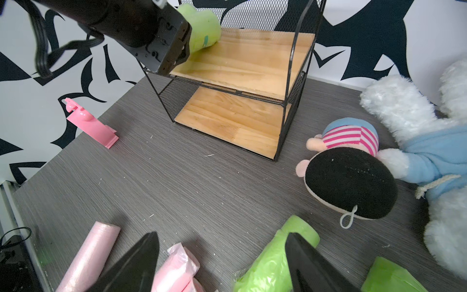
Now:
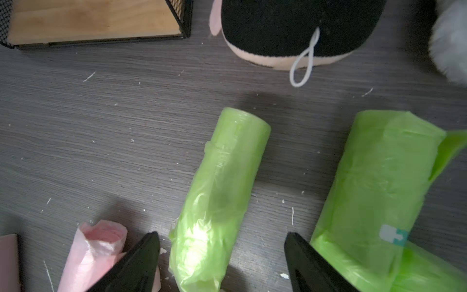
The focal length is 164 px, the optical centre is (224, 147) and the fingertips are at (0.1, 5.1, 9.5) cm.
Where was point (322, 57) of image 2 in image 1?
[359, 216]
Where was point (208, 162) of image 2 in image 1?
[278, 243]
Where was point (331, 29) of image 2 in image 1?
[363, 208]
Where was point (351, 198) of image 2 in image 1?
out of view
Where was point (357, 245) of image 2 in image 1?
out of view
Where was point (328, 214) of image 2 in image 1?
out of view
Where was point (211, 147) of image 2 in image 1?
[281, 234]
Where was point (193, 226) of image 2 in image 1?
[262, 280]
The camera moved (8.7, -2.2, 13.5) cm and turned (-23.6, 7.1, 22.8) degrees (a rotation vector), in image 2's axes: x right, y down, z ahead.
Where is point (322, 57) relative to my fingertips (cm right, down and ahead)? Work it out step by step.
Same point in image 1: (359, 216)
Lens distortion: small, but non-square pixels can throw off triangulation
Depth ≈ 12.0 cm
Right of the camera ≈ 7.2 cm
Down from the camera ≈ -6.1 cm
From the fingertips = (right, down, depth) − fingertips = (7.2, -6.1, 12.0) − (0.1, 5.1, 9.5) = (7.1, -11.2, 2.5) cm
Between the fingers? no
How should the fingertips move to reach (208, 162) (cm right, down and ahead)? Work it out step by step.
Same point in image 1: (278, 243)
Lens distortion: small
Corrected for the turn = (278, 243) rotated by (23.6, -7.1, -22.8) degrees = (268, 146)
Shift in x = 268 − 208 = 60 px
Pixels from centre = 268 − 224 = 44 px
Depth = (focal length × move right − pixels from centre × move ahead) / shift = (164 × 8.7 − 44 × 13.5) / 60 = (1426.8 − 594) / 60 = 832.8 / 60 = 13.9 cm
Right of the camera = (x − centre x) × depth / focal length = (208 − 224) × 13.9 / 164 = -1.4 cm
Down from the camera = (y − centre y) × depth / focal length = (162 − 147) × 13.9 / 164 = 1.3 cm
From the fingertips = (right, down, depth) − fingertips = (-1.4, 1.3, 13.9) − (0.1, 5.1, 9.5) = (-1.5, -3.8, 4.4) cm
Between the fingers? no
